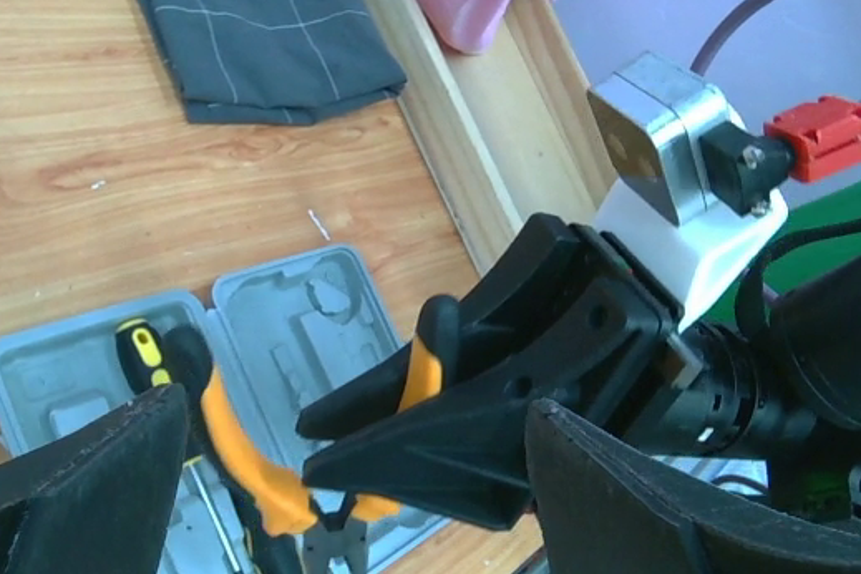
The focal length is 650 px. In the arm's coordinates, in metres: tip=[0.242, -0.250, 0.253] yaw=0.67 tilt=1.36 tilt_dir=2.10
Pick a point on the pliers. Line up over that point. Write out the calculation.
Pliers: pixel (334, 536)
Where the gripper would land: (99, 527)
Offset right in the picture ≈ 0.066 m
Offset up in the picture ≈ -0.010 m
Picture right, in the arm's axes = (cos(yaw), sin(yaw)) = (cos(0.67), sin(0.67)) = (0.784, 0.621)
Picture up, in the arm's axes = (-sin(yaw), cos(yaw)) = (-0.621, 0.784)
Move = offset right · picture right + offset up · picture up = 0.066 · (0.784, 0.621) + (-0.010) · (-0.621, 0.784) = (0.058, 0.033) m
Goal = tip + move = (0.242, -0.250) + (0.058, 0.033) = (0.300, -0.217) m
Distance to move = √(0.058² + 0.033²) = 0.067 m
Lined up to begin with (within 0.02 m)? 0.067 ≥ 0.02, so no
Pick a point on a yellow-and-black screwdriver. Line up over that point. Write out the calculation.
Yellow-and-black screwdriver: pixel (138, 342)
Where the gripper would land: (99, 527)
Offset right in the picture ≈ -0.005 m, after correcting for the viewing angle (in raw pixels, the point is right of the landing spot)
Offset up in the picture ≈ 0.092 m
Picture right, in the arm's axes = (cos(yaw), sin(yaw)) = (cos(0.67), sin(0.67)) = (0.784, 0.621)
Picture up, in the arm's axes = (-sin(yaw), cos(yaw)) = (-0.621, 0.784)
Move = offset right · picture right + offset up · picture up = -0.005 · (0.784, 0.621) + 0.092 · (-0.621, 0.784) = (-0.061, 0.069) m
Goal = tip + move = (0.242, -0.250) + (-0.061, 0.069) = (0.181, -0.181) m
Distance to move = √((-0.061)² + 0.069²) = 0.092 m
Lined up to begin with (within 0.02 m)? 0.092 ≥ 0.02, so no
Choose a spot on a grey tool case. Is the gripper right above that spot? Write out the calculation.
Grey tool case: pixel (292, 325)
Where the gripper would land: (99, 527)
Offset right in the picture ≈ 0.095 m
Offset up in the picture ≈ 0.138 m
Picture right, in the arm's axes = (cos(yaw), sin(yaw)) = (cos(0.67), sin(0.67)) = (0.784, 0.621)
Picture up, in the arm's axes = (-sin(yaw), cos(yaw)) = (-0.621, 0.784)
Move = offset right · picture right + offset up · picture up = 0.095 · (0.784, 0.621) + 0.138 · (-0.621, 0.784) = (-0.011, 0.167) m
Goal = tip + move = (0.242, -0.250) + (-0.011, 0.167) = (0.231, -0.083) m
Distance to move = √((-0.011)² + 0.167²) = 0.167 m
Lined up (within 0.02 m)? 0.167 ≥ 0.02, so no
